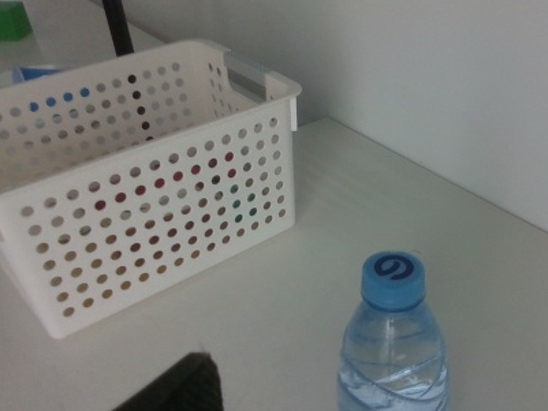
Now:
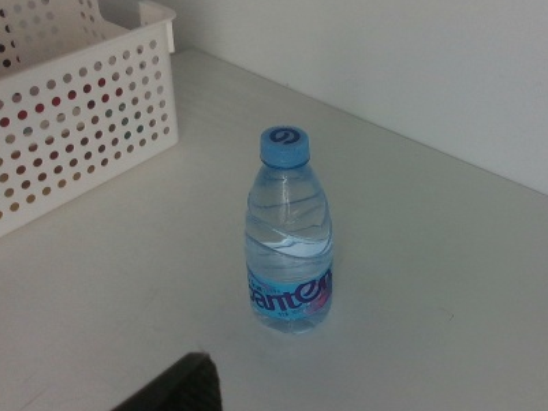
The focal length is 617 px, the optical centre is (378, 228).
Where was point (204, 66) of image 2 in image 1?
[336, 137]
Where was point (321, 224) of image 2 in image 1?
[434, 380]
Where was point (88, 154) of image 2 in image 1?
[193, 239]
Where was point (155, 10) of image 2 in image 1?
[280, 83]
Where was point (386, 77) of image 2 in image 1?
[537, 164]
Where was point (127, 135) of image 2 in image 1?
[238, 218]
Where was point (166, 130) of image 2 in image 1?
[281, 213]
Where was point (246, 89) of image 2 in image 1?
[377, 166]
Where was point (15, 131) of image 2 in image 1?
[112, 216]
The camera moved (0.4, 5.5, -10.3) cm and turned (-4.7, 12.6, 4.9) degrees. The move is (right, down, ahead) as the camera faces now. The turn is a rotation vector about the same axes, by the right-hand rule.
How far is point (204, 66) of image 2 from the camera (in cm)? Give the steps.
Same point in image 1: (336, 137)
Lens distortion: small
Without the rotation = (336, 137) rotated by (4.7, -12.6, -4.9) degrees = (183, 90)
Parallax in y = 90 - 66 = 24 px
Pixels from centre = 90 - 228 = -138 px
Depth = (focal length * move down - pixels from centre * move ahead) / parallax = (617 * 5.5 - (-138) * (-10.3)) / 24 = (3393.5 - 1421.4) / 24 = 1972.1 / 24 = 82.2 cm
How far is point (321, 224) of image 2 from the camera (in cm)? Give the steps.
Same point in image 1: (434, 380)
Lens distortion: small
Without the rotation = (434, 380) rotated by (4.7, -12.6, -4.9) degrees = (309, 328)
Parallax in y = 328 - 224 = 104 px
Pixels from centre = 328 - 228 = 100 px
Depth = (focal length * move down - pixels from centre * move ahead) / parallax = (617 * 5.5 - 100 * (-10.3)) / 104 = (3393.5 - (-1030)) / 104 = 4423.5 / 104 = 42.5 cm
